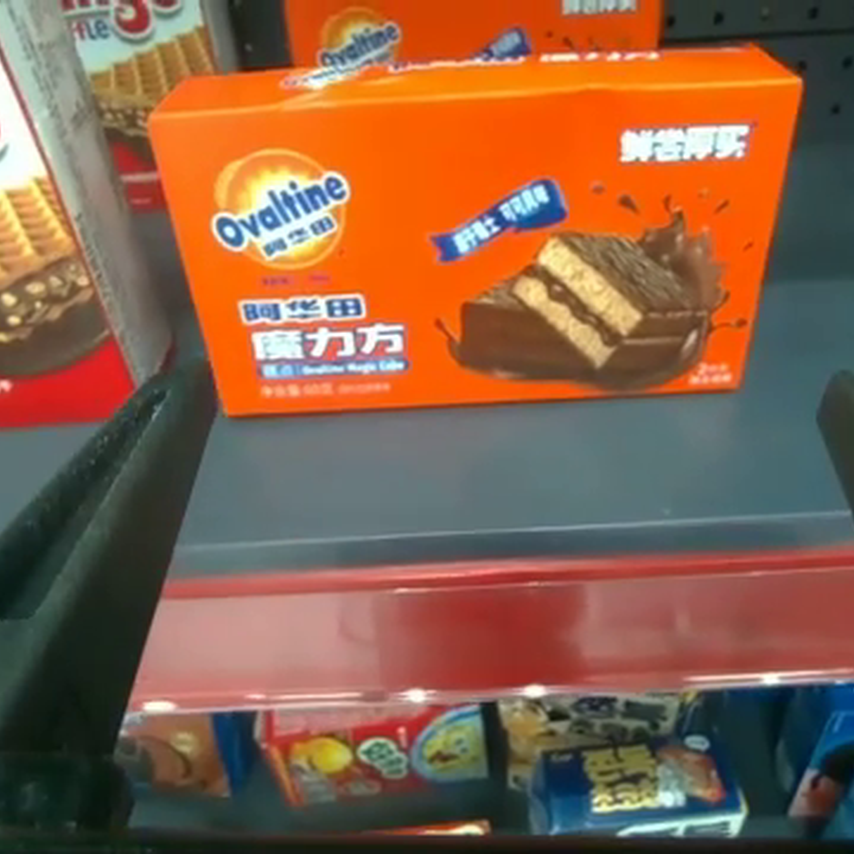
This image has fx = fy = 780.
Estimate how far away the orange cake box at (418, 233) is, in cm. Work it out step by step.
Real span: about 17.2 cm
Opposite edges: (182, 246), (774, 215)
Span in the image = sqrt((774 - 182)^2 + (246 - 215)^2) = 593 px
Distance = focal length * real span / span in the image = 780 * 17.2 / 593 = 22.6 cm
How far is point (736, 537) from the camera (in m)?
0.212
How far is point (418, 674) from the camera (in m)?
0.219
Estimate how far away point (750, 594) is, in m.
0.211
